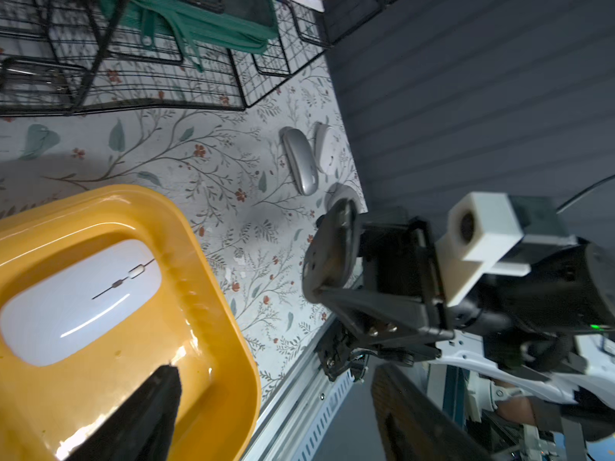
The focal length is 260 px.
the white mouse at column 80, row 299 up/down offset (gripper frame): Down 4.2 centimeters
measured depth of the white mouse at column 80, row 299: 19.3 centimeters
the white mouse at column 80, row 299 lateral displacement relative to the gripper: Left 14.3 centimeters
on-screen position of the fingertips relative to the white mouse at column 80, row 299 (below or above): Below
